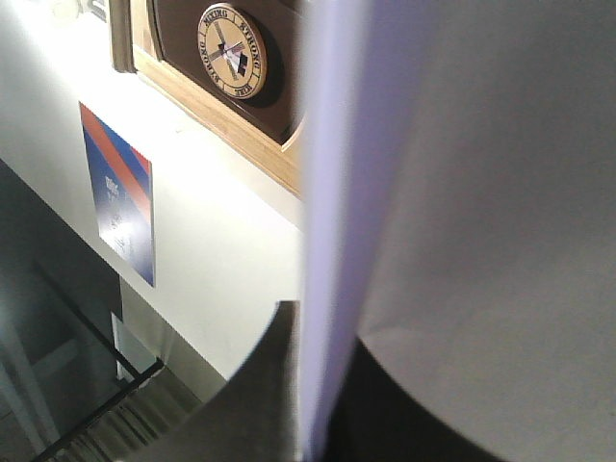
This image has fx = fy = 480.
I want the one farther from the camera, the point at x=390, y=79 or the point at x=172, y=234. The point at x=172, y=234
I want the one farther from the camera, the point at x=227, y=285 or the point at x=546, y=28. The point at x=227, y=285
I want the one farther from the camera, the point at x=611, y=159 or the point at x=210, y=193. The point at x=210, y=193
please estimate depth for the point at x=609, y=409 About 353 mm
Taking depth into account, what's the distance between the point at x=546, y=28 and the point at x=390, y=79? About 99 mm
